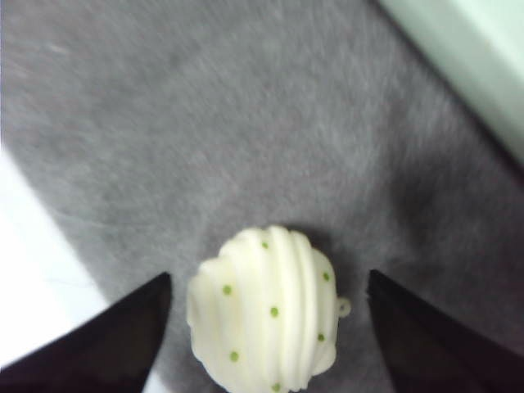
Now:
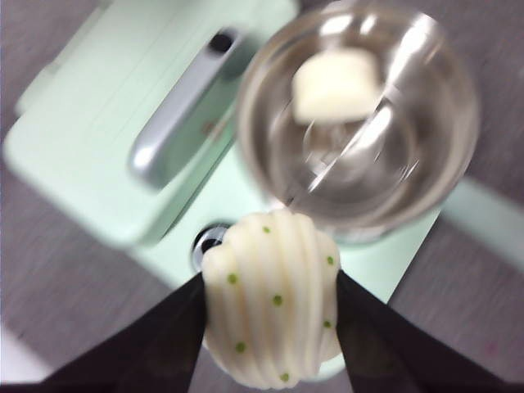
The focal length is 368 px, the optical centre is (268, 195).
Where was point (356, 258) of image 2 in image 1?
out of view
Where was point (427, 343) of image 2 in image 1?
on the gripper
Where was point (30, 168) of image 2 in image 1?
out of view
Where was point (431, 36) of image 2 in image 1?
out of view
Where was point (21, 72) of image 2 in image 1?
out of view
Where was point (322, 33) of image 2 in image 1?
out of view
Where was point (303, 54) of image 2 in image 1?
out of view
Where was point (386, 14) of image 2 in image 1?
out of view
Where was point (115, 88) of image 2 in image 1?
out of view
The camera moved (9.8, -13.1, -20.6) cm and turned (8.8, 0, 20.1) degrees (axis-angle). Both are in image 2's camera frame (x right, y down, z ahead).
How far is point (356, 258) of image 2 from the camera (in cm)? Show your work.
In image 1: out of view, so can't triangulate
Depth ≈ 30.3 cm
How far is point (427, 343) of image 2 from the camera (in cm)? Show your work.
In image 1: it moves with the camera, so can't triangulate
Depth ≈ 7.8 cm
